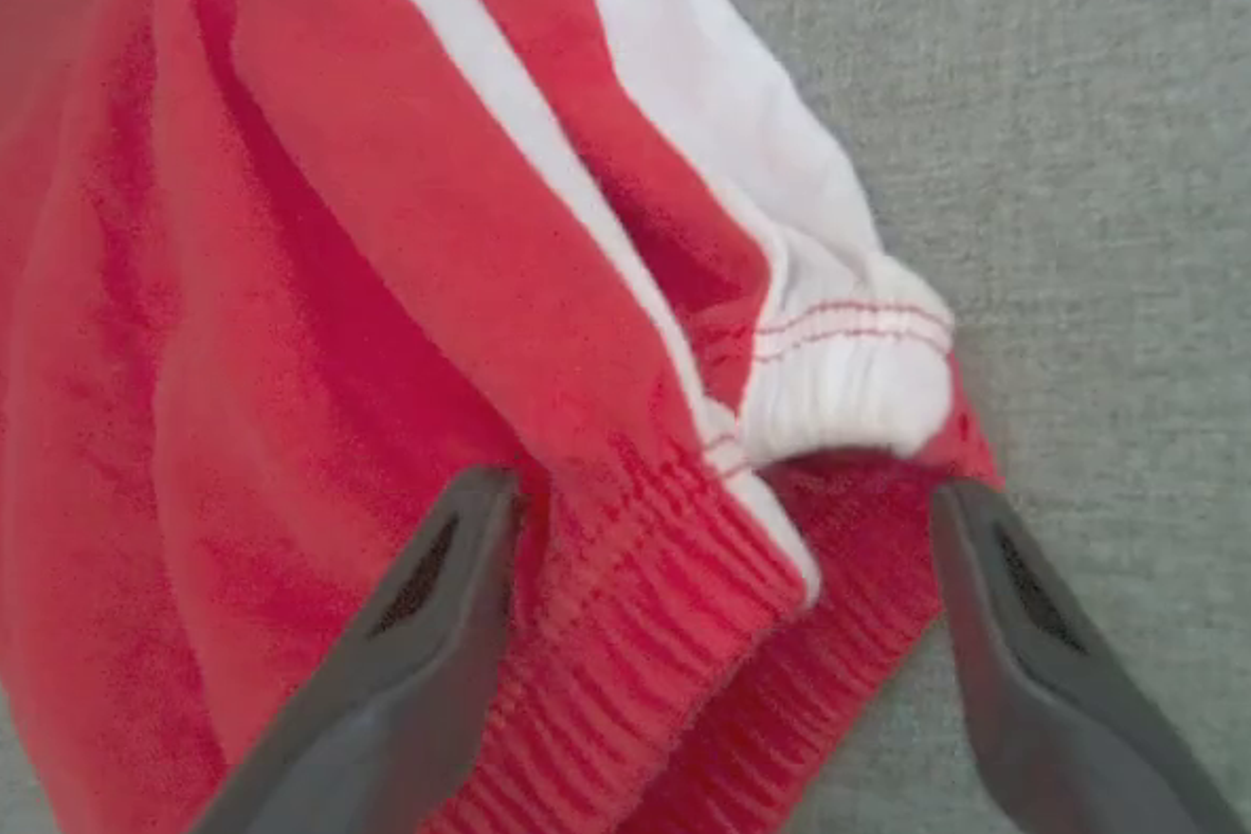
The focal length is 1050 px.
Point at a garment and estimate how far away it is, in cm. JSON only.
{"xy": [377, 210], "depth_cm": 13.9}
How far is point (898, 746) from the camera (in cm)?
11.2
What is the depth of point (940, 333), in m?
0.115
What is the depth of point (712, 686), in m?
0.106
